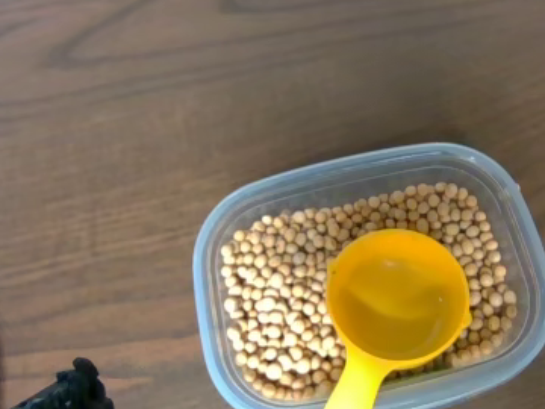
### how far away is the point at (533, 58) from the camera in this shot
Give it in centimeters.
32.9 cm

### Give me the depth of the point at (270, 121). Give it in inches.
13.5 in

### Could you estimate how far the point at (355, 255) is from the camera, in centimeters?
23.2 cm

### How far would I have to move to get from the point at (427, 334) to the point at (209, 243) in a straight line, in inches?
4.4 in

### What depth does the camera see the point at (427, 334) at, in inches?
8.3 in

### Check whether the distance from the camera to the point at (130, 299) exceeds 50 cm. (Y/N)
N

